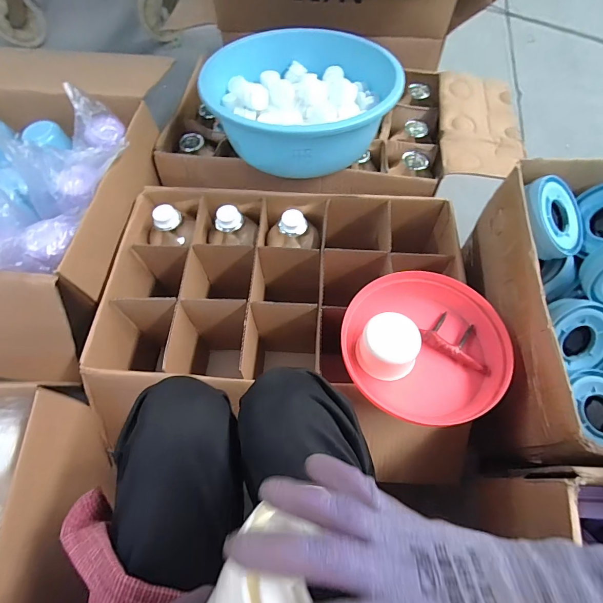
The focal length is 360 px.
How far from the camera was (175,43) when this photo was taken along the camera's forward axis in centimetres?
129.7

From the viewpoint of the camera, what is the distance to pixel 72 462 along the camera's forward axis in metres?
0.508

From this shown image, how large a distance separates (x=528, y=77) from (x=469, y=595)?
159.6 cm

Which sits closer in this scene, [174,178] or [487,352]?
[487,352]

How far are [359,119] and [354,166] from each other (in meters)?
0.122

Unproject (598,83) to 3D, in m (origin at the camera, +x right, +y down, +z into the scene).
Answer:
(0.977, -0.716, 1.193)

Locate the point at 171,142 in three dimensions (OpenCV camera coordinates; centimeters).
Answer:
(-28.0, -34.1, 77.9)

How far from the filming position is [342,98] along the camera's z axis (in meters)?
0.666

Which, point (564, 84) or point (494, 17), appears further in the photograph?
point (494, 17)

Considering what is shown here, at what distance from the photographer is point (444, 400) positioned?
20.27 inches

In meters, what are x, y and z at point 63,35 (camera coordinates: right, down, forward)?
(-0.859, -0.961, 1.311)

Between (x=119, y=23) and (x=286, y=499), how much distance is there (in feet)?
5.523

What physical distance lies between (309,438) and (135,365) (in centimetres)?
54.4

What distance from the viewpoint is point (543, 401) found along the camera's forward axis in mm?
458

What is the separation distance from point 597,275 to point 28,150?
3.037 feet

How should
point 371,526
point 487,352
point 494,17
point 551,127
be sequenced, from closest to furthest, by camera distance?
point 371,526, point 487,352, point 551,127, point 494,17

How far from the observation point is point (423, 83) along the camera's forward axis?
2.763ft

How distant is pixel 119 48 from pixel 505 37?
4.646 ft

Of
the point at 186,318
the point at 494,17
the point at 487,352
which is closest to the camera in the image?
the point at 487,352

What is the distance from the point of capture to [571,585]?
178mm

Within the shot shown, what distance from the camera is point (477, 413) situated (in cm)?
46.2

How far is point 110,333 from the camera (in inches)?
24.28

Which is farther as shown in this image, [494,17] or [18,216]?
[494,17]
